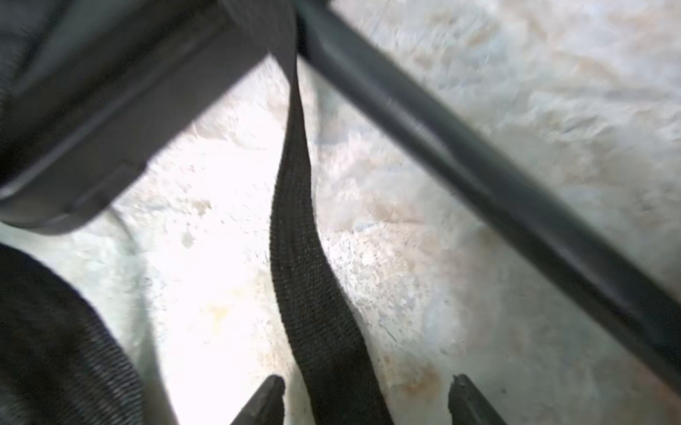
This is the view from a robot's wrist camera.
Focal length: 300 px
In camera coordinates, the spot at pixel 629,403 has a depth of 10cm.
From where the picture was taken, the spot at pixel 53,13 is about 10cm away.
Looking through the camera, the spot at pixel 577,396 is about 10cm away.
